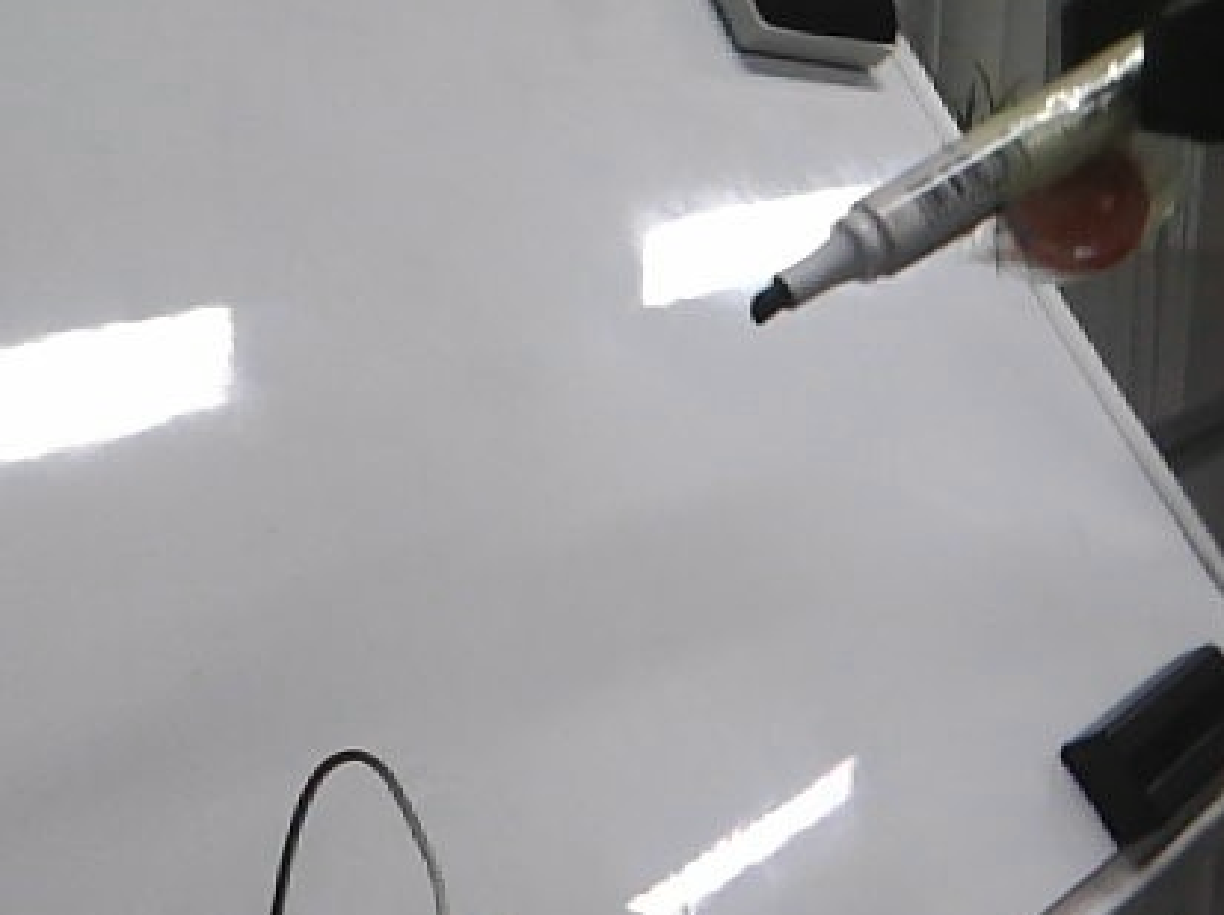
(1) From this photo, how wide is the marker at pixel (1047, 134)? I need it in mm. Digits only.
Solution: 14
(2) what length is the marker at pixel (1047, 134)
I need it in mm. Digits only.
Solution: 78
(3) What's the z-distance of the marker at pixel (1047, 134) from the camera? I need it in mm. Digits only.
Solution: 249
